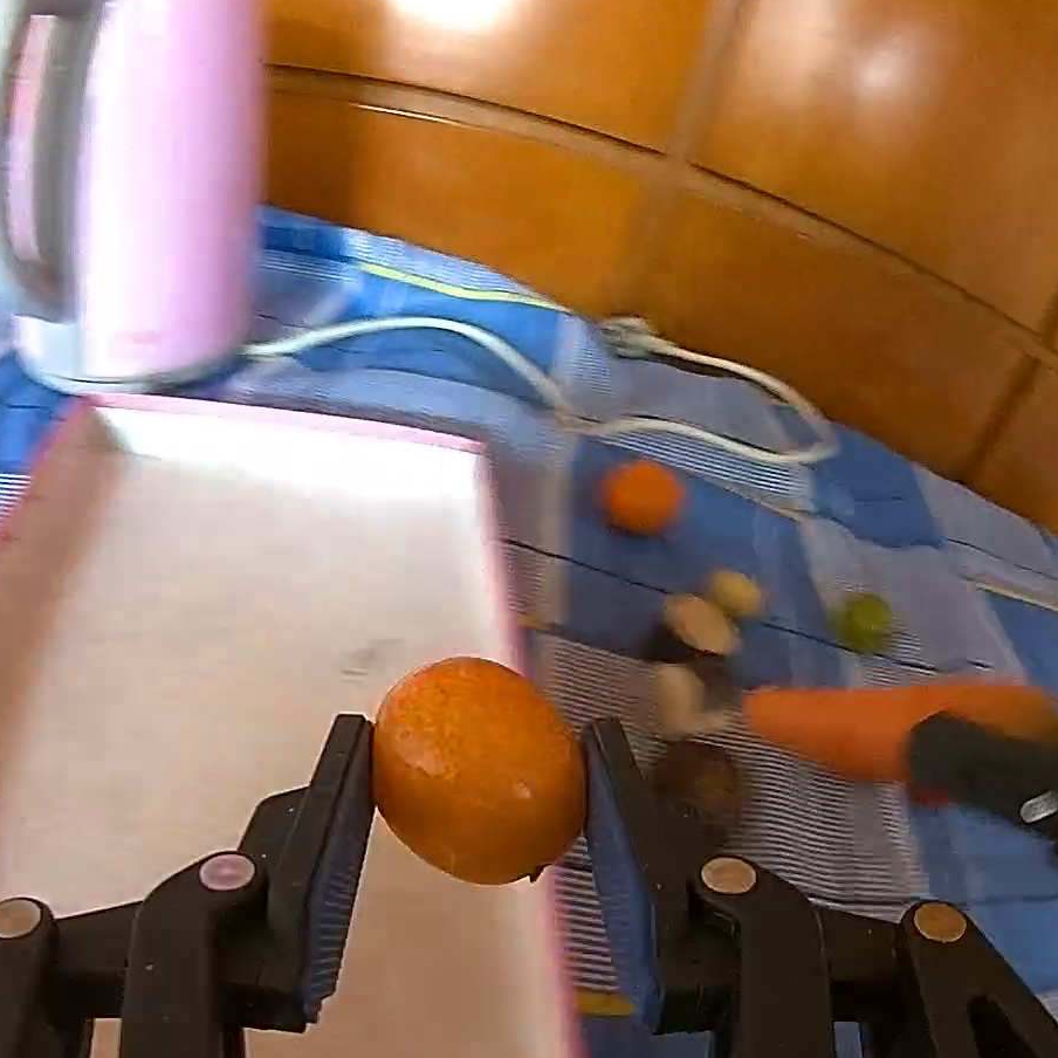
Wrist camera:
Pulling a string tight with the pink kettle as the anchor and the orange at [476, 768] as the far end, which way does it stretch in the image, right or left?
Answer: right
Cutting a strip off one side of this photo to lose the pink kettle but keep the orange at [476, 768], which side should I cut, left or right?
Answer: left
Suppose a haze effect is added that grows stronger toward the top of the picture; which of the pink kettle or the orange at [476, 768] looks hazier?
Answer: the pink kettle
